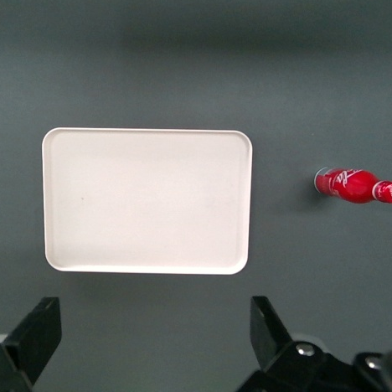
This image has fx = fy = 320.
(1) How would the gripper need to translate, in its own coordinates, for its tips to touch the coke bottle near 357,185?
A: right by 270mm, up by 23mm, forward by 305mm
B: right by 270mm, down by 23mm, forward by 305mm
C: left by 270mm, up by 23mm, forward by 305mm
D: left by 270mm, down by 23mm, forward by 305mm
Solution: A
